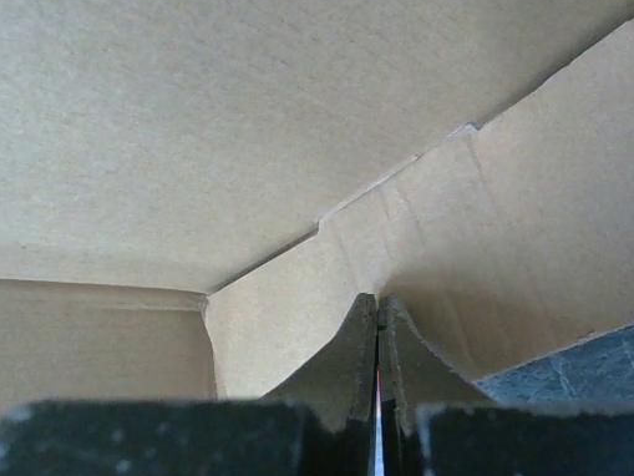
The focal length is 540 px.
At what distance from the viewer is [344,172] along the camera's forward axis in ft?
0.434

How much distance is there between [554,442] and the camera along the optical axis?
3.1 centimetres

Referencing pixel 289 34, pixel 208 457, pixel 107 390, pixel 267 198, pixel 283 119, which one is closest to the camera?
pixel 208 457

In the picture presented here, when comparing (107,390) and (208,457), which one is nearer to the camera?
(208,457)

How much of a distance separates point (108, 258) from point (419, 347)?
91 millimetres

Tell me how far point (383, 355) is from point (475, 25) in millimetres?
63

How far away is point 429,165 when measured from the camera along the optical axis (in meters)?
0.132

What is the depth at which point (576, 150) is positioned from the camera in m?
0.108

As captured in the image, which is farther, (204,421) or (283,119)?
(283,119)

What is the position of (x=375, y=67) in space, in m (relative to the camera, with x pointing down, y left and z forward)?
(-0.031, -0.011, 0.098)

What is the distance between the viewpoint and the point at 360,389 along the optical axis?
8.3 cm

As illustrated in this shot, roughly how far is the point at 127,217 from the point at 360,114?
61mm

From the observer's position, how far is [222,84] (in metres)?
0.096

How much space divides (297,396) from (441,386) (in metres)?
0.022

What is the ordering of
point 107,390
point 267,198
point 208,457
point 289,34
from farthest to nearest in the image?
point 107,390, point 267,198, point 289,34, point 208,457

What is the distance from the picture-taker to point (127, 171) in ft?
0.378

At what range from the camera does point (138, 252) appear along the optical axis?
152mm

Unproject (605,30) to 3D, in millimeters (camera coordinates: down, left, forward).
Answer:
(-40, -56, 98)

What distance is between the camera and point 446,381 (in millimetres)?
84

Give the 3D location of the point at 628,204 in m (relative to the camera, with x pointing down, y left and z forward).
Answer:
(-0.007, -0.063, 0.102)

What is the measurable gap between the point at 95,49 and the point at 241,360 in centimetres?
12.1

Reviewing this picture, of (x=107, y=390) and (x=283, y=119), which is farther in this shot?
(x=107, y=390)

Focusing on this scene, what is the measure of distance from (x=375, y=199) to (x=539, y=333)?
0.055m
